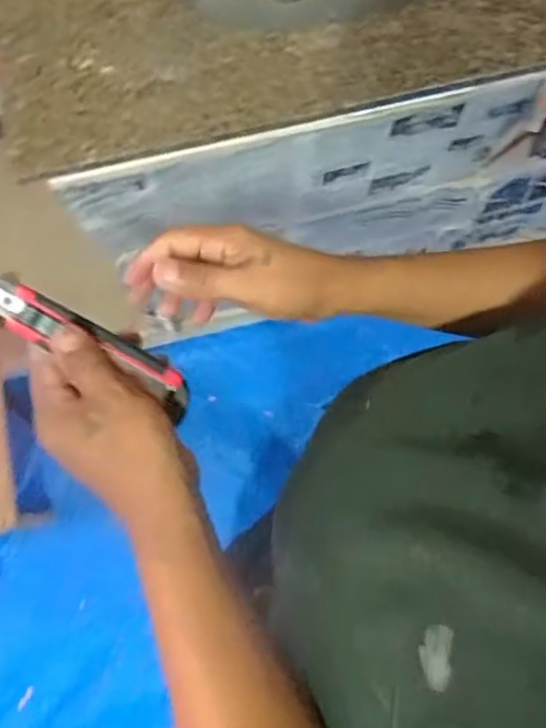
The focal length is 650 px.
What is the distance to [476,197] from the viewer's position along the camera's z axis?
1074 mm

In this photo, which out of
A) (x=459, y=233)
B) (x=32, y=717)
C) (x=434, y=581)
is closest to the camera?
(x=434, y=581)

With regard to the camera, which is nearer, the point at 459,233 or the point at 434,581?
the point at 434,581

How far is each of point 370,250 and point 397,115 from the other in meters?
0.517

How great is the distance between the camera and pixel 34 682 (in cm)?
146.2

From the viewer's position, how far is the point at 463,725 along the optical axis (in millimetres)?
243

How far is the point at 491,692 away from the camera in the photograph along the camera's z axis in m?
0.236

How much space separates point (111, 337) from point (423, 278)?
21.6cm

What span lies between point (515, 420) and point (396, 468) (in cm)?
6.9

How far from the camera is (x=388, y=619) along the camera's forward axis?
0.309 metres

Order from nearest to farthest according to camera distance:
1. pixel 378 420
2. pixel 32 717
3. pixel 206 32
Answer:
pixel 378 420 < pixel 206 32 < pixel 32 717

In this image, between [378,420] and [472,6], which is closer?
[378,420]

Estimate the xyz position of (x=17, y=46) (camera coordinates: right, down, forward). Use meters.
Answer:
(-0.272, -0.339, 0.644)

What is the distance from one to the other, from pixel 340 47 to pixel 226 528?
1.044 metres

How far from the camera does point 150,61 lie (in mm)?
646

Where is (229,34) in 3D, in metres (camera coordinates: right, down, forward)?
(-0.047, -0.357, 0.647)

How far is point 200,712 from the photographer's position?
0.380m

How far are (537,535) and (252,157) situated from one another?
59.1 centimetres

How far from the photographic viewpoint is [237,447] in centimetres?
148.5

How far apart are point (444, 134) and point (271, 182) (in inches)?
9.38

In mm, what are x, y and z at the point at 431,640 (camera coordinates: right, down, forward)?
(61, 102, 272)

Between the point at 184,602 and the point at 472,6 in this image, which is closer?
the point at 184,602

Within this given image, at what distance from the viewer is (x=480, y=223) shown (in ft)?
4.127
